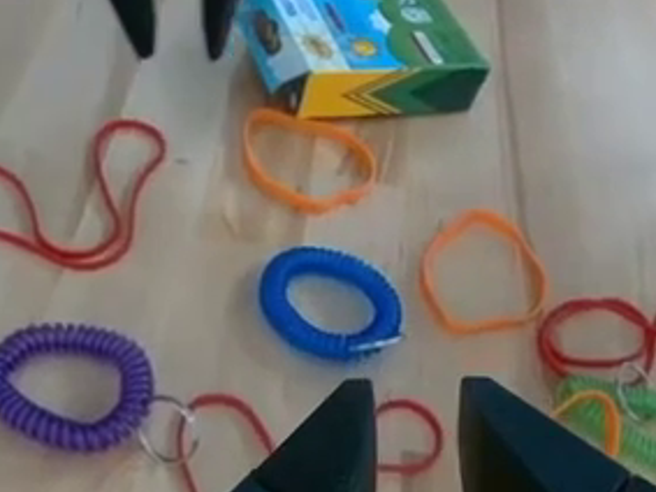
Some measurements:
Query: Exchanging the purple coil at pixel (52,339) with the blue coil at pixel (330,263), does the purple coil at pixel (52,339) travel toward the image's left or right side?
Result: right
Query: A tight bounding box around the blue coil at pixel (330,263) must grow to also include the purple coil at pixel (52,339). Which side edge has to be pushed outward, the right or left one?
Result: left
